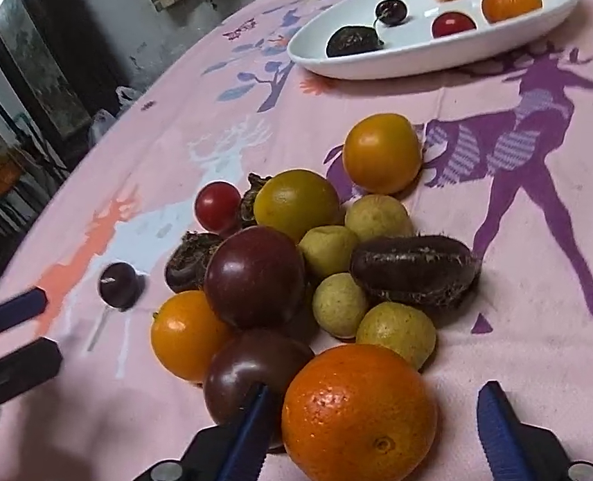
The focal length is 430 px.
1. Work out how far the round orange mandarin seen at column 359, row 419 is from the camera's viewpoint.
around 9.6 cm
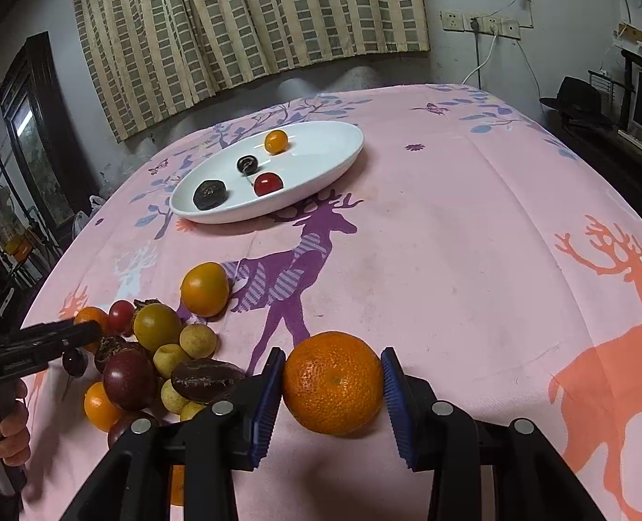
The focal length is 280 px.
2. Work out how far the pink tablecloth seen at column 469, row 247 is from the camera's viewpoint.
around 18.6 cm
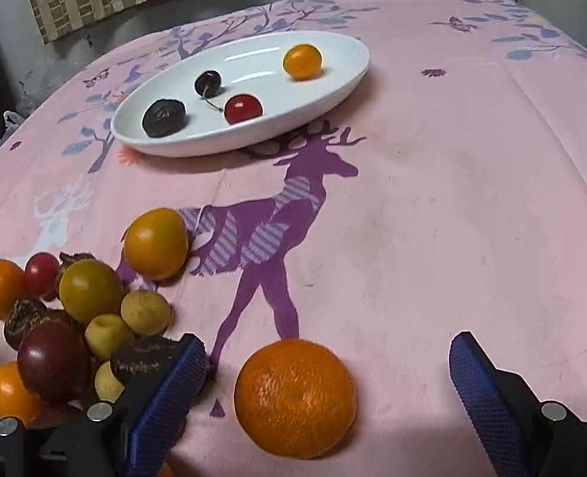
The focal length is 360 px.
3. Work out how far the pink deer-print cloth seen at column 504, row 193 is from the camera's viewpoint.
around 18.7 cm
